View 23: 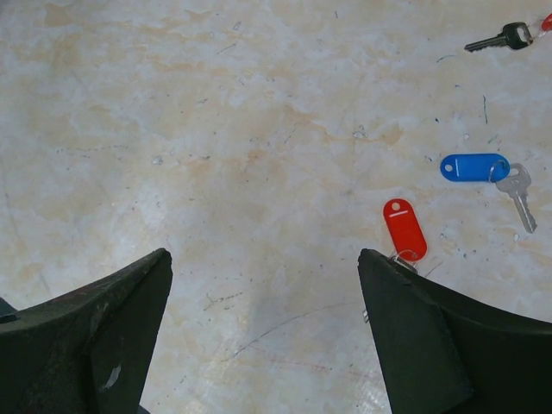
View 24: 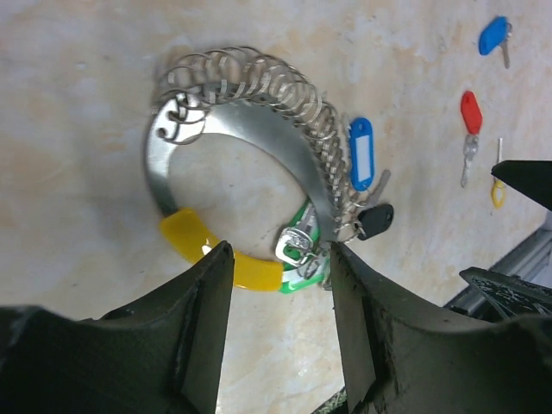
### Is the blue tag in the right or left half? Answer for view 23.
Right.

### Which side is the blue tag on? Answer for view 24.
Right.

